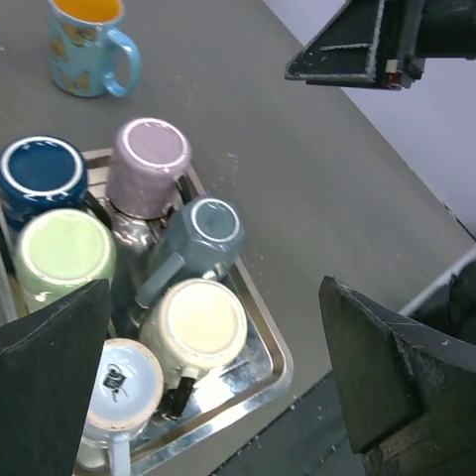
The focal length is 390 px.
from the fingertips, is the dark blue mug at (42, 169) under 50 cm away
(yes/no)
Yes.
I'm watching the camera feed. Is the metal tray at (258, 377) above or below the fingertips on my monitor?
Below.
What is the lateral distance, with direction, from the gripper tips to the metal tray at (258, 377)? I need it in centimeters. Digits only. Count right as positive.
4.9
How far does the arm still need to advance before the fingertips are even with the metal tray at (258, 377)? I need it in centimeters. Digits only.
7.5
